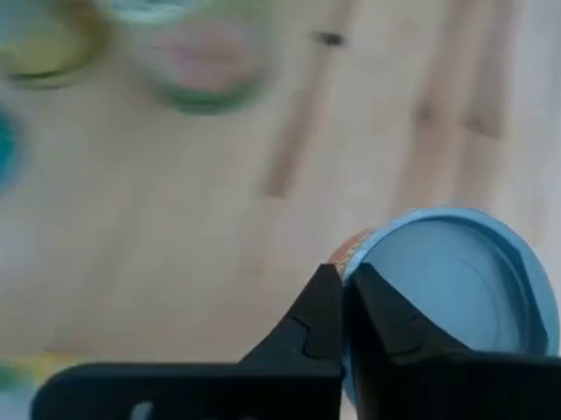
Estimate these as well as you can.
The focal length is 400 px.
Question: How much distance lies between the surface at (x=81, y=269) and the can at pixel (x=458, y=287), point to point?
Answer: Estimated: 31.1 cm.

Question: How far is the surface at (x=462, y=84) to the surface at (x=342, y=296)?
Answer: About 36.1 cm apart.

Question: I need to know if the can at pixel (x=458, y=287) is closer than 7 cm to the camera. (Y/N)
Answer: N.

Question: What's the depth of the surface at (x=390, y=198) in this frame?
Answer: About 34.7 cm from the camera.

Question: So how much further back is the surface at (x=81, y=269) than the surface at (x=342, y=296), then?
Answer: 25.1 cm behind.

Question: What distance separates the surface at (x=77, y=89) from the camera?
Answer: It's 38.7 cm away.

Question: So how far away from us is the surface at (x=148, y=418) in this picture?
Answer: It's about 3.7 cm away.

